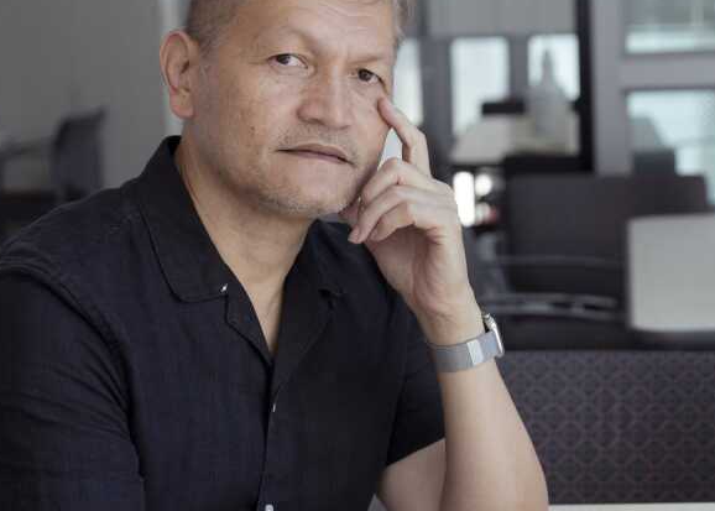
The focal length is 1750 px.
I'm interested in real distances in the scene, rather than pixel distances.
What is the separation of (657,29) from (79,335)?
328 cm

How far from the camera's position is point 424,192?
5.22 ft

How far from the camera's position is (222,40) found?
1513mm

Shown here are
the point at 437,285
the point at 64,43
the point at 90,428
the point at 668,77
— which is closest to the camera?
the point at 90,428

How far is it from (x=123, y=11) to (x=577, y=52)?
170 inches

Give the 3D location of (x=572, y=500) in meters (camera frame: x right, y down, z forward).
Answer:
(0.27, 0.31, 2.18)

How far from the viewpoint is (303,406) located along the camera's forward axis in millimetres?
1545

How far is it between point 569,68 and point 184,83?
25.6 feet

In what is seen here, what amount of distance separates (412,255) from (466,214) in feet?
19.5

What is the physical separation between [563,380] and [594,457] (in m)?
0.10

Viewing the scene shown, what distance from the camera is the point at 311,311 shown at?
5.17 feet

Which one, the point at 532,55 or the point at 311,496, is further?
the point at 532,55

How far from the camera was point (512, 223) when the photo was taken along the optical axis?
13.6 ft

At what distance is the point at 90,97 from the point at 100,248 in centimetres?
712

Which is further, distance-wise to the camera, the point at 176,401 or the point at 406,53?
the point at 406,53

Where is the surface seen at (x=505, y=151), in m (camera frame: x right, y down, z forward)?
(0.50, -0.35, 5.86)

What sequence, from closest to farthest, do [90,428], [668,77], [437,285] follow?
[90,428] < [437,285] < [668,77]

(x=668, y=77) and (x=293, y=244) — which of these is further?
(x=668, y=77)

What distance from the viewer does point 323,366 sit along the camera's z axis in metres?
1.58

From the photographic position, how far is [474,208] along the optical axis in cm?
666

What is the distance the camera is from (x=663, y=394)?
2.14 meters

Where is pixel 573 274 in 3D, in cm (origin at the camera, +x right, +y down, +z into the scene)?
(51, 4, 417)

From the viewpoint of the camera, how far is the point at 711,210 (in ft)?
14.7
